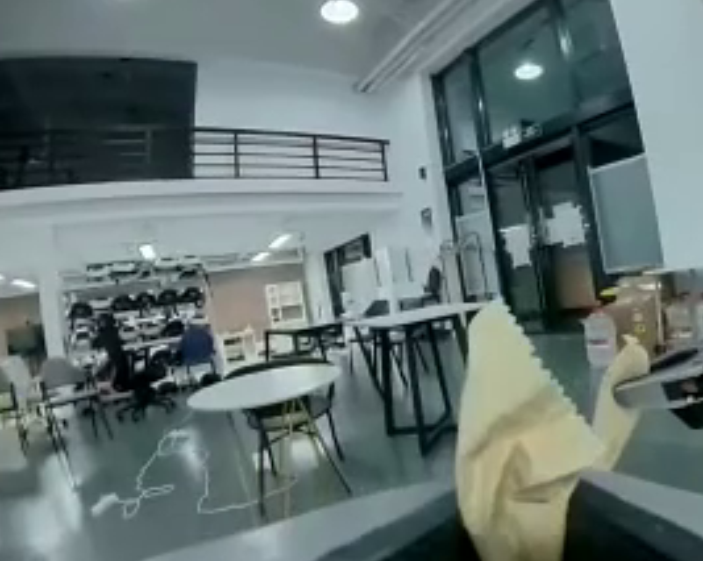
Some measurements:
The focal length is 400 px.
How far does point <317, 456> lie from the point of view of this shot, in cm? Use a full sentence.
From where the picture was taken, point <317, 456> is about 239.8 cm away.
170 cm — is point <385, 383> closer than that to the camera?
No
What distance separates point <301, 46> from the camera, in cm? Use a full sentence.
Looking through the camera, point <301, 46> is about 671.3 cm away.
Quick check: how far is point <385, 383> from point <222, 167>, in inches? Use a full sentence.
distance from point <385, 383> to point <222, 167> is roughly 203.8 in
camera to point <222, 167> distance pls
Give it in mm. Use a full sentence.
The distance from the camera to point <222, 167> is 6477 mm.
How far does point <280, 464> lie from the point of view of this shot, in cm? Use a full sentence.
Point <280, 464> appears at a camera distance of 236.8 cm.
